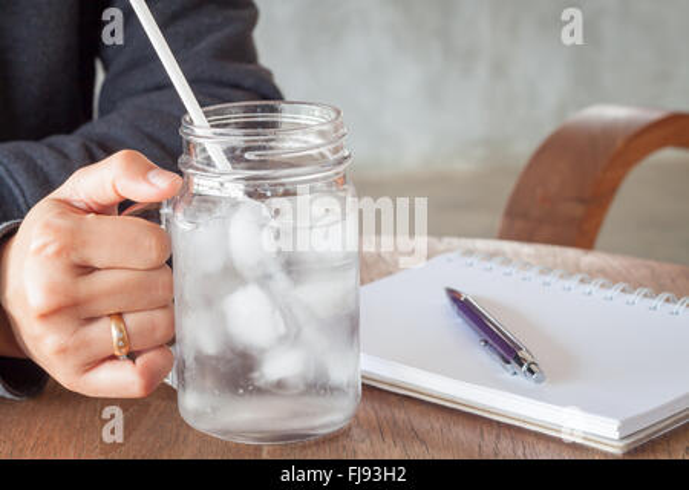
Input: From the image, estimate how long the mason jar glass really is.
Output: 14.0 cm.
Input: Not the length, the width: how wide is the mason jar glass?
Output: 7.4 cm.
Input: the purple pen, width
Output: 1.2 cm.
